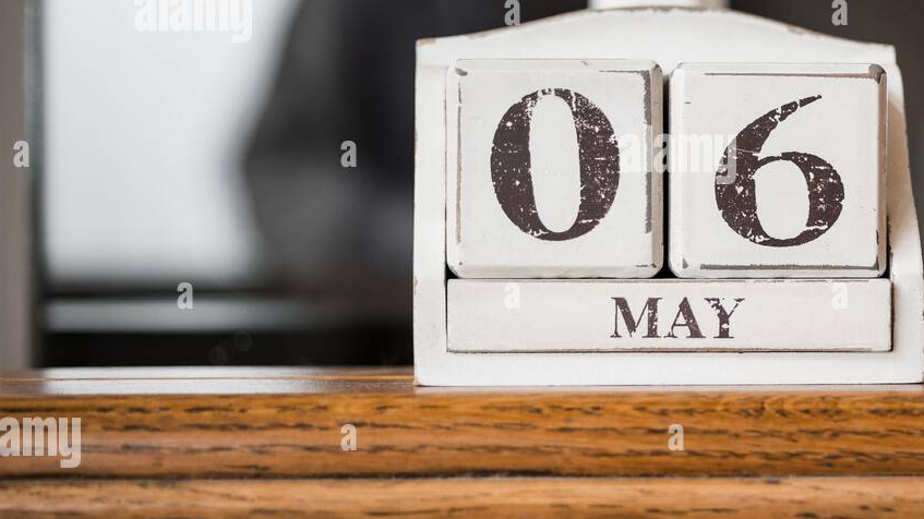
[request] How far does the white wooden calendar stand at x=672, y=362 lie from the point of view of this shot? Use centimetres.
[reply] ~36.3 centimetres
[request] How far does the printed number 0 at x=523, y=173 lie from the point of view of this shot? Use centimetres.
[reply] ~37.2 centimetres
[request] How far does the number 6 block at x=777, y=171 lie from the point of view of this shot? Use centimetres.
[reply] ~37.4 centimetres
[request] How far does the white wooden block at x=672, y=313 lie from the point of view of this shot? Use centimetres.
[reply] ~36.6 centimetres
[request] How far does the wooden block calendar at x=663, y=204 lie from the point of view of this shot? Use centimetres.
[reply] ~37.8 centimetres
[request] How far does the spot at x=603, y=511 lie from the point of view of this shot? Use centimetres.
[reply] ~33.3 centimetres
